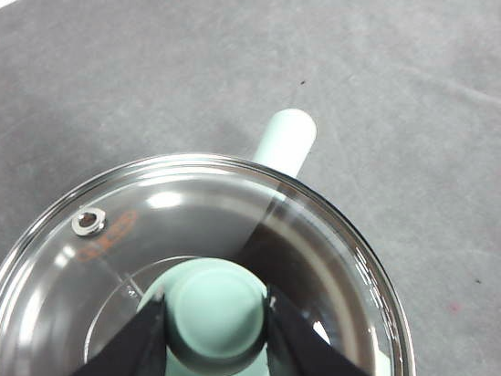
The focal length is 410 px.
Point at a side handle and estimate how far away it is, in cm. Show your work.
Pixel: (287, 136)
Edges: (264, 130), (310, 150)
Span in pixels = √((310 - 264)² + (150 - 130)²) = 50 px
Physical span ≈ 3.2 cm
Distance = focal length × physical span / span in pixels = 410 × 3.2 / 50 = 26.2 cm
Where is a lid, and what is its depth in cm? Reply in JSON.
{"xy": [146, 223], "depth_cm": 18.3}
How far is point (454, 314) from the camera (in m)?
0.340
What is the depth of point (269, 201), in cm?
18.5
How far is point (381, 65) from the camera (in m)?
0.459
